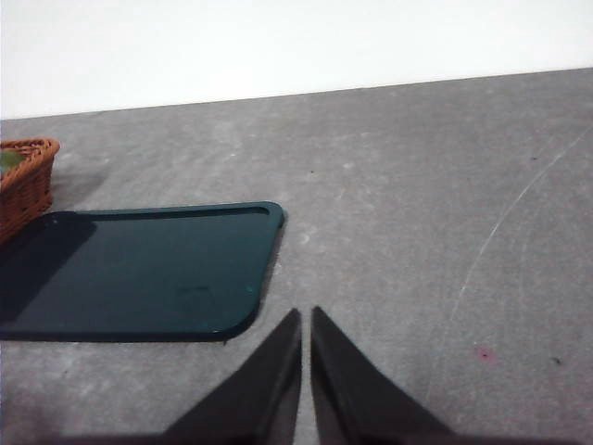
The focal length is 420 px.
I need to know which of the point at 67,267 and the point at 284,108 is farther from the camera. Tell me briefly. The farther one is the point at 284,108.
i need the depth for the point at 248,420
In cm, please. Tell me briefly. About 7.0 cm.
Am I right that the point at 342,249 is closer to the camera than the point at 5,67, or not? Yes
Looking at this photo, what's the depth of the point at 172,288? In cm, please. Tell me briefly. It's about 32.0 cm away.
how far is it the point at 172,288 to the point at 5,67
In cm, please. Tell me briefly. Somewhere around 69.0 cm.
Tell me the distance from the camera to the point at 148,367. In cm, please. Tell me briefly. About 26.6 cm.
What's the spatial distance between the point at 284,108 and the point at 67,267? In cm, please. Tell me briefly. Looks like 40.5 cm.
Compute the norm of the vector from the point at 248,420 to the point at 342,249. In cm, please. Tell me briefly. 27.3 cm
